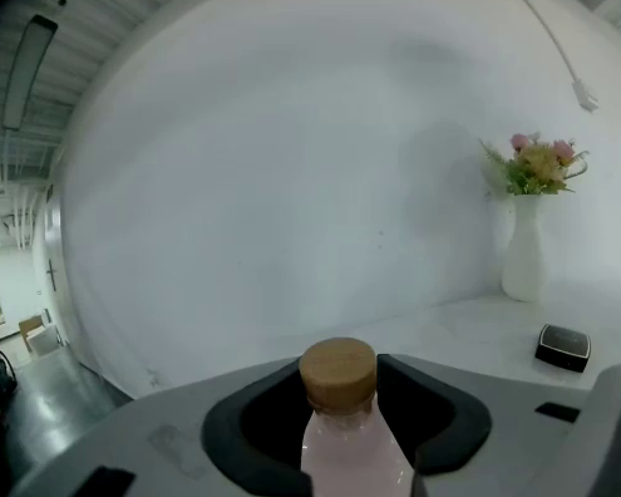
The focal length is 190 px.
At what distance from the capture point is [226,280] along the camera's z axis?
442mm

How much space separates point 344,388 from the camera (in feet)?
0.210

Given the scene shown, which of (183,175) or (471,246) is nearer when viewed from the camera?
(471,246)

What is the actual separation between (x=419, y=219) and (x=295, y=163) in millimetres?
266

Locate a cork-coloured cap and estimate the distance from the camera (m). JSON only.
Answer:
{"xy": [339, 375], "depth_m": 0.067}

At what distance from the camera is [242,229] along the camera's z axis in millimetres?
416

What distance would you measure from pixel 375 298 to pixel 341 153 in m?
0.293

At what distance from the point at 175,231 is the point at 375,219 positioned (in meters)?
0.510

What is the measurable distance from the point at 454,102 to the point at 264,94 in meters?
0.414

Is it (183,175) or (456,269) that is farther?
(183,175)

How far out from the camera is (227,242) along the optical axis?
430 millimetres

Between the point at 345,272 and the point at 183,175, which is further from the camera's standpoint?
the point at 183,175

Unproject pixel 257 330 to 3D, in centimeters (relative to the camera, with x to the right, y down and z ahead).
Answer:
(-13.2, 19.6, 43.3)

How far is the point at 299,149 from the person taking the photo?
36.8cm

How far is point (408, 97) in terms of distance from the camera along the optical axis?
29.9 cm

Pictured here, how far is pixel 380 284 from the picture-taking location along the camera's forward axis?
0.348 meters

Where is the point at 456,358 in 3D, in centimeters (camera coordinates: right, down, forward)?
(16.0, 12.3, 15.3)

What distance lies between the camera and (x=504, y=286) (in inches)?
9.55
